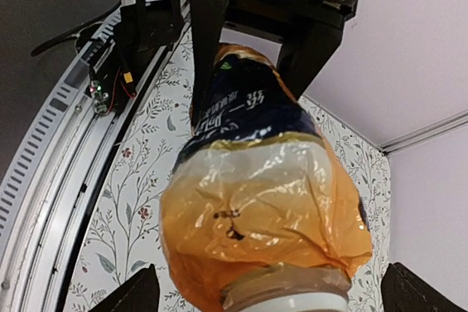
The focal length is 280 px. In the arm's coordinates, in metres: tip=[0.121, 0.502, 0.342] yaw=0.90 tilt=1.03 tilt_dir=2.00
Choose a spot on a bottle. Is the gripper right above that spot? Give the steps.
Bottle: at (282, 302)
Where the gripper would land: (127, 261)
Gap right in the image ≈ -0.028 m (as if seen from straight overhead; perspective puts the point's pixel right of the landing spot)
Gap up in the image ≈ 0.000 m
Image right, in the arm's axes = (cos(yaw), sin(yaw)) = (cos(0.90), sin(0.90)) = (0.622, 0.783)
Image up, in the arm's axes = (-sin(yaw), cos(yaw)) = (-0.783, 0.622)
Move = gap right × image right + gap up × image up = -0.028 × (0.622, 0.783) + 0.000 × (-0.783, 0.622) = (-0.017, -0.022) m
Goal = tip + move = (0.121, 0.502) + (-0.017, -0.022) = (0.104, 0.480) m
Length of the move = √((-0.017)² + (-0.022)²) = 0.028 m
Lined up (within 0.02 m)? 0.028 ≥ 0.02, so no
